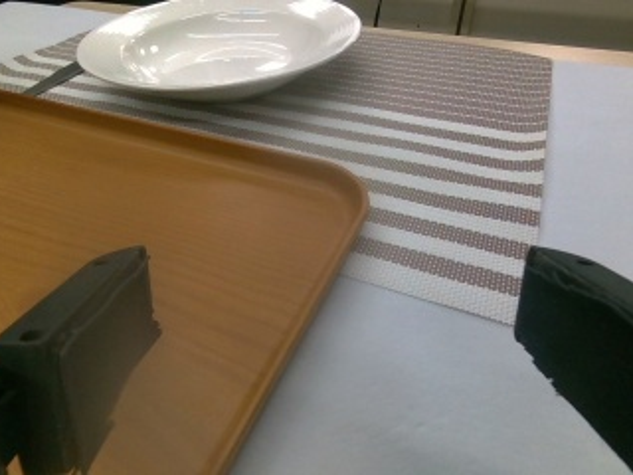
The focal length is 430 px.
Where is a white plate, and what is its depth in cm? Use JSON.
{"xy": [202, 50], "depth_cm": 36.7}
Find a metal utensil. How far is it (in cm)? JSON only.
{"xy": [66, 74], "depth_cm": 36.4}
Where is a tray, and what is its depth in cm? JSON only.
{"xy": [28, 183], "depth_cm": 23.8}
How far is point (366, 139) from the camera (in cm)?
26.0
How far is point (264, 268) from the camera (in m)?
0.185
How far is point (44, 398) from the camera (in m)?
0.063
